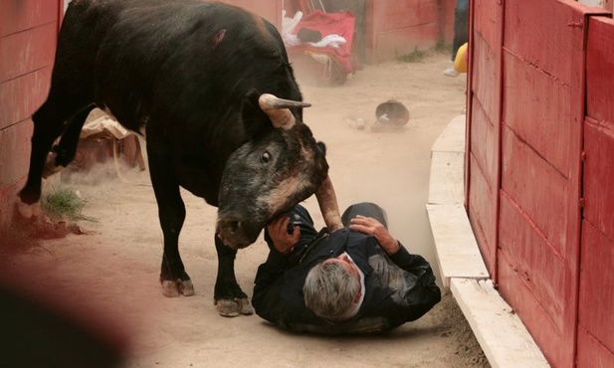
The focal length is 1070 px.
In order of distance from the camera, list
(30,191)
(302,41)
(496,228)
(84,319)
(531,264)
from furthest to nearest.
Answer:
1. (302,41)
2. (30,191)
3. (496,228)
4. (531,264)
5. (84,319)

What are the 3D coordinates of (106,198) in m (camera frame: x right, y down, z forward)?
(-1.37, 0.10, 7.36)

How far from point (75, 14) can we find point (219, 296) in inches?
82.9

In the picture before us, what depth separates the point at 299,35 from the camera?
39.6 feet

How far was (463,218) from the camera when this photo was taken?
5.71 meters

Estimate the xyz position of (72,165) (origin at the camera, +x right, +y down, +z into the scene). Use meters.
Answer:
(-1.65, -0.13, 7.56)

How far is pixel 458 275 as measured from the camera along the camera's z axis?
4.65 meters

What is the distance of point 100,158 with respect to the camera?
775cm

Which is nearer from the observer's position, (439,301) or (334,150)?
(439,301)

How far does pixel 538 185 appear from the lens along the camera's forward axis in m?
3.84

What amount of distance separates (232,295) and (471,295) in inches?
47.0

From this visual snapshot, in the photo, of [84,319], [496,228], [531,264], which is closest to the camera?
[84,319]

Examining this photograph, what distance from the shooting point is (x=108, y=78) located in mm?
5852

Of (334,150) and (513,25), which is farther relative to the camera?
(334,150)

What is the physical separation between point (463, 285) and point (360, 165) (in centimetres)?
373

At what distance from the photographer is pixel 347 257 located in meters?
4.36

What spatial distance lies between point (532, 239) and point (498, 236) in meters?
0.69

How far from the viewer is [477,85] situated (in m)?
5.88

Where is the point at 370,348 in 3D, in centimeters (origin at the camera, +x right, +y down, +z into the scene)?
(27, 69, 448)

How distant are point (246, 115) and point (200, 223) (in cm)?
211

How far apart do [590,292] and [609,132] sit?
49 centimetres

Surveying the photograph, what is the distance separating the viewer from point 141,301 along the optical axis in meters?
5.13

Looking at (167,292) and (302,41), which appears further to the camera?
(302,41)
